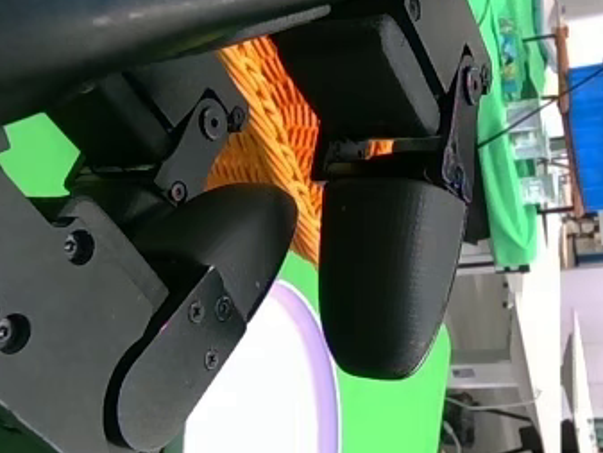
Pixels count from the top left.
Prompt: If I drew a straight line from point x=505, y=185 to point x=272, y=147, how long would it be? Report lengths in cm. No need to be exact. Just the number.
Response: 84

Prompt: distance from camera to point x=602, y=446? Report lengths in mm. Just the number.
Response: 2849

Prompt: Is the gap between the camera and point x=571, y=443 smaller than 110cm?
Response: No

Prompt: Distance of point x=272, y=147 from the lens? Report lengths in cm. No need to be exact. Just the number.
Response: 36

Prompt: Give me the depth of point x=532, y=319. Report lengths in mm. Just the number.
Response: 1423

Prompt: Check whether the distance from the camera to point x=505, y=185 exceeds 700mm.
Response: Yes

